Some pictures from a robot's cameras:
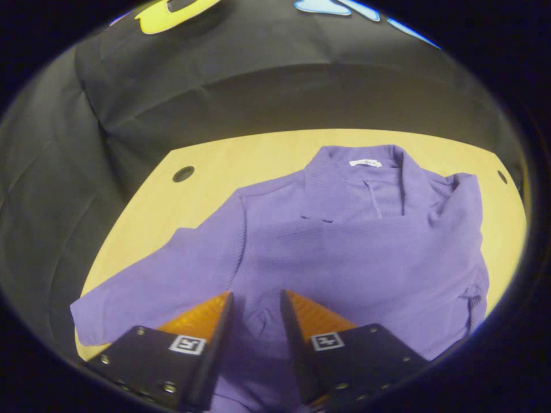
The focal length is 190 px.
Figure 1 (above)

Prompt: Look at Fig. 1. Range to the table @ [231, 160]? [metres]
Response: 0.368m

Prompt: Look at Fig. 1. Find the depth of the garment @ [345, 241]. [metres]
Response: 0.187m

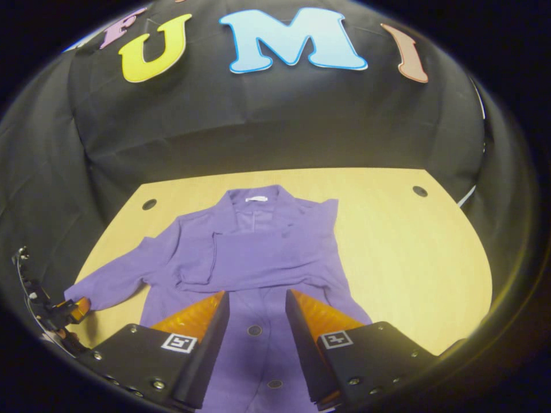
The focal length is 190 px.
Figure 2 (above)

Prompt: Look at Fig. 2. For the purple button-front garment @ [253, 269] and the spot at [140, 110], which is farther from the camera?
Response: the spot at [140, 110]

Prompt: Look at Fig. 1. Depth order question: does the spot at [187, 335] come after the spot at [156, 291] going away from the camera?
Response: nope

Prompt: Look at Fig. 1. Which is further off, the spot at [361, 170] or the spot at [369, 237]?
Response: the spot at [361, 170]

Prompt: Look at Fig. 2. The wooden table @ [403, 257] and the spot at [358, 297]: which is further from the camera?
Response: the wooden table @ [403, 257]

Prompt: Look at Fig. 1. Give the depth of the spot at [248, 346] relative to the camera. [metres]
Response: 0.113m

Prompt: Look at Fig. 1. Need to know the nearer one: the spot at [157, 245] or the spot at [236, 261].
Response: the spot at [236, 261]

